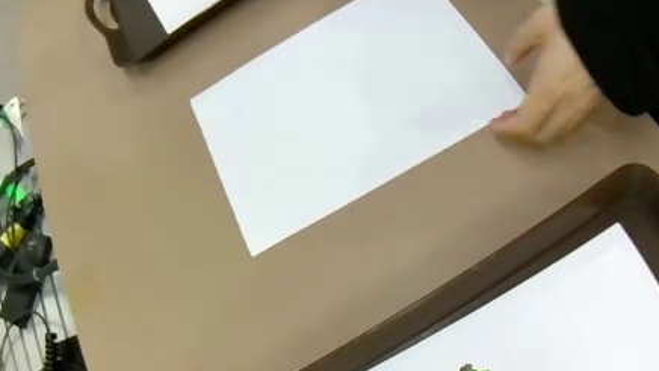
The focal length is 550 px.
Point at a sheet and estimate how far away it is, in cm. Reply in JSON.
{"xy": [392, 77], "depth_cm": 51.9}
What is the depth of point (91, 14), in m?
0.668
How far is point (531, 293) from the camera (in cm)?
40.8
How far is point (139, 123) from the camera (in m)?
0.614
